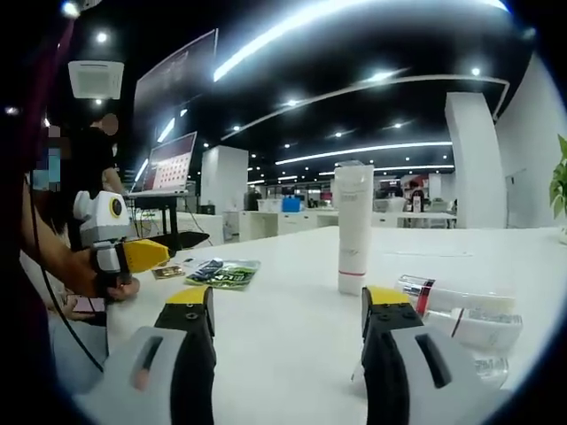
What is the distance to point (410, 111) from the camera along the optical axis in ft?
9.018

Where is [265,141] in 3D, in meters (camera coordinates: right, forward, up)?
(-0.609, 4.987, 1.873)

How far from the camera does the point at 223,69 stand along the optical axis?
5.859ft

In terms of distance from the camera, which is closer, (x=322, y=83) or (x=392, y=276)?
(x=392, y=276)

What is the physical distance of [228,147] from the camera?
16.247 ft

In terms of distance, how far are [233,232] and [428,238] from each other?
14.072 ft

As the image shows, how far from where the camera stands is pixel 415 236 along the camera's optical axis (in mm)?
651

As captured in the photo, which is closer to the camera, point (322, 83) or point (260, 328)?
point (260, 328)

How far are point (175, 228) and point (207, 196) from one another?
4.414 m

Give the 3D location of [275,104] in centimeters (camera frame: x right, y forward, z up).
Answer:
(-21.3, 318.7, 199.2)

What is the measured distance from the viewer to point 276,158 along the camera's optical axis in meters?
5.457

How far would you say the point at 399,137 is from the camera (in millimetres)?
3943

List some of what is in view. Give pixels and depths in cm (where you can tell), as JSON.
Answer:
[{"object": "white bottle", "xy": [478, 328]}, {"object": "white table", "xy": [293, 302], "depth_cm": 23.6}, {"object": "tall white tube", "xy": [353, 227], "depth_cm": 24.7}, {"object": "red collar", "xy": [424, 297], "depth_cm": 15.1}]

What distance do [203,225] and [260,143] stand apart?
3855mm

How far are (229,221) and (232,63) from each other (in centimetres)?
354.2

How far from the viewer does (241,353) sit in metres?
0.128

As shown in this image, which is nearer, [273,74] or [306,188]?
[273,74]

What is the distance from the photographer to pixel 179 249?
23.5 cm
